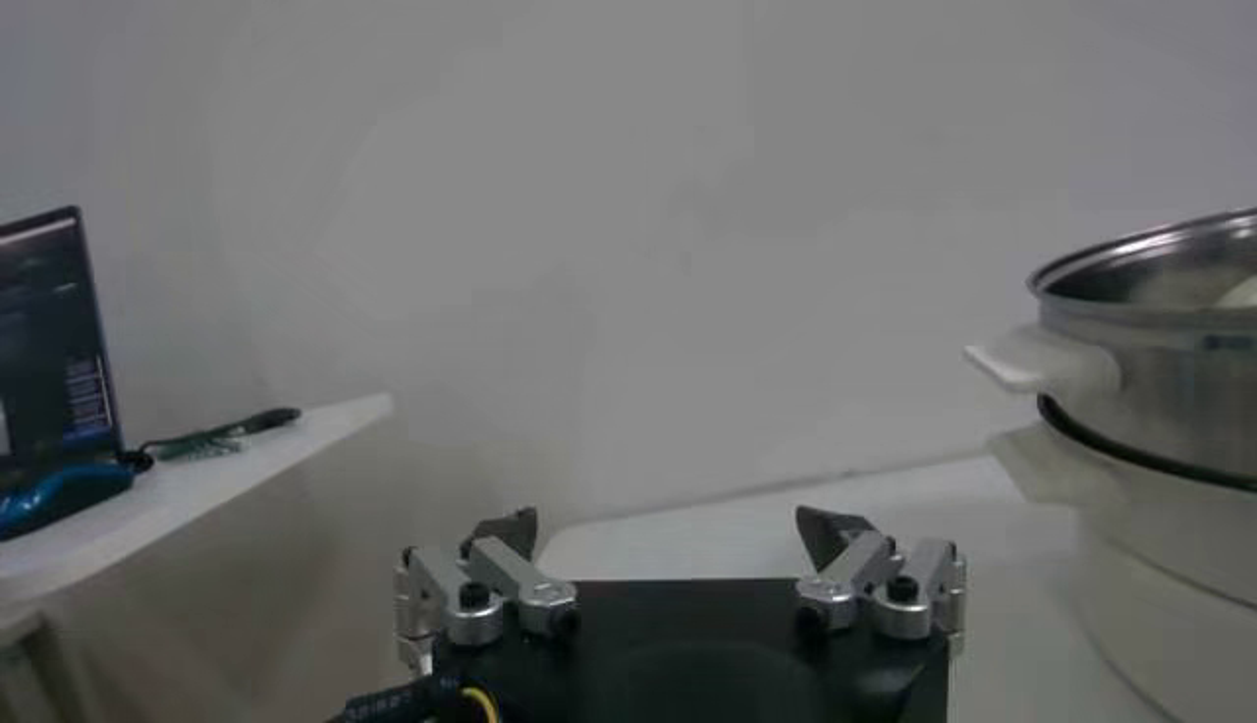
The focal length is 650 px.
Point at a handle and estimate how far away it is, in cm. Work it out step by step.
Pixel: (1036, 362)
Edge pixels: (964, 352), (1119, 369)
Size in the image = sqrt((1119 - 964)**2 + (369 - 352)**2) = 156 px
True size ~ 8.0 cm
Depth = focal length * true size / size in the image = 650 * 8.0 / 156 = 33.3 cm
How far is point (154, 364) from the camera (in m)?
0.806
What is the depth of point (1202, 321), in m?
0.245
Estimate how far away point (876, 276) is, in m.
0.644
